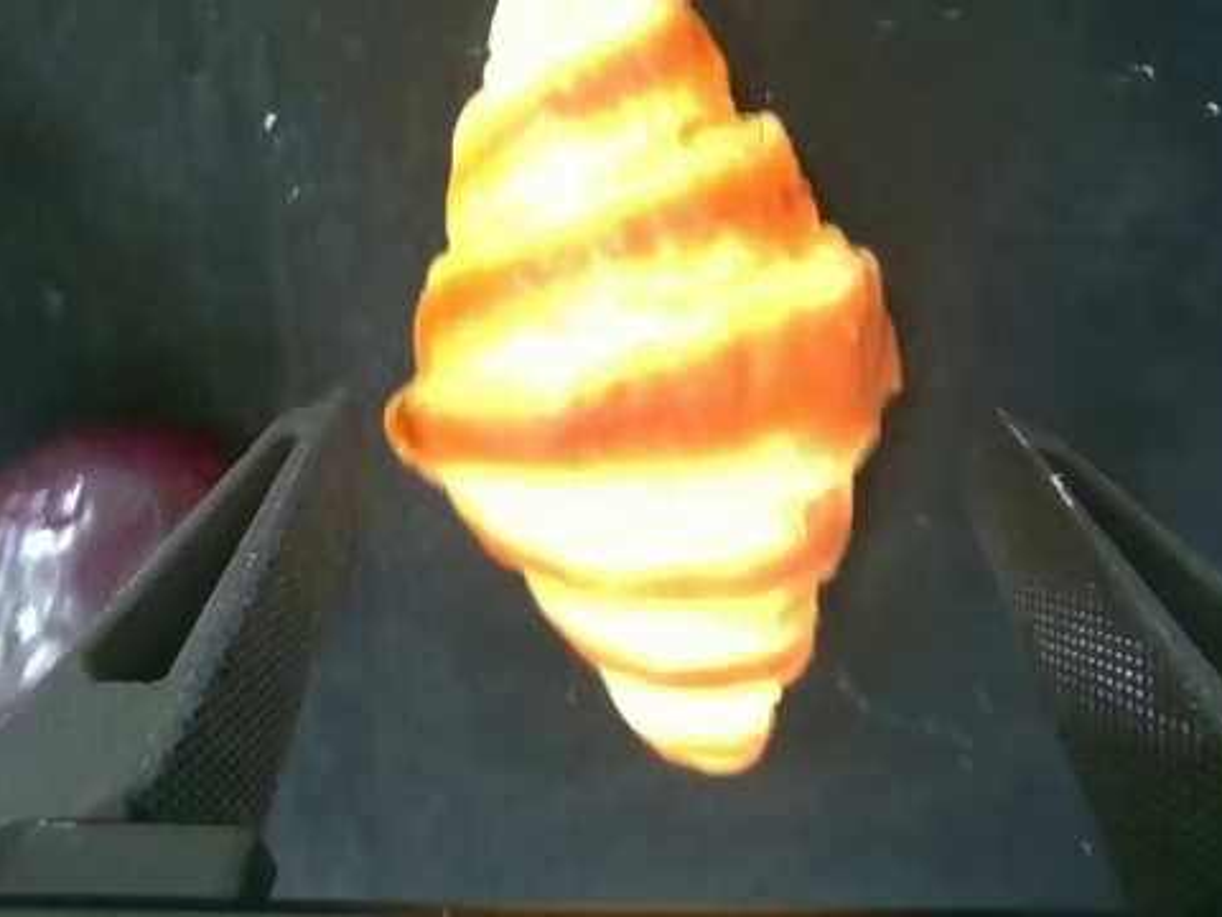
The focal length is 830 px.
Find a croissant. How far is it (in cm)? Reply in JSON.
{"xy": [637, 411], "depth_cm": 11.9}
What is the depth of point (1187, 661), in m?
0.080
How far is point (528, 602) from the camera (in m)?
0.182
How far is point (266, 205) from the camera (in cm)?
15.2
